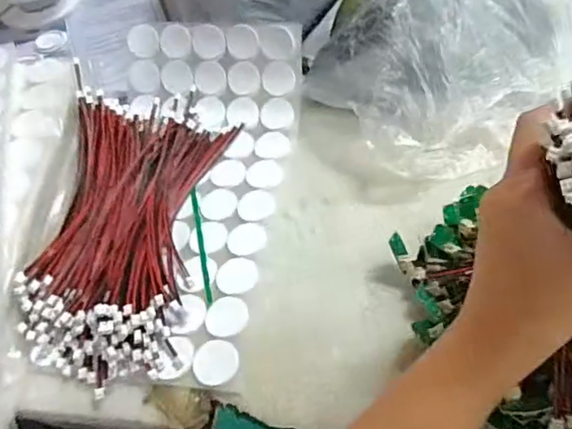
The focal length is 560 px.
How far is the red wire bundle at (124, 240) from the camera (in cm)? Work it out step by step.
Opposite edges: (162, 107), (93, 387)
True size: about 22.2 cm
Size in the image = sqrt((162 - 93)^2 + (387 - 107)^2) = 288 px
Depth = focal length * true size / size in the image = 560 * 22.2 / 288 = 43.2 cm
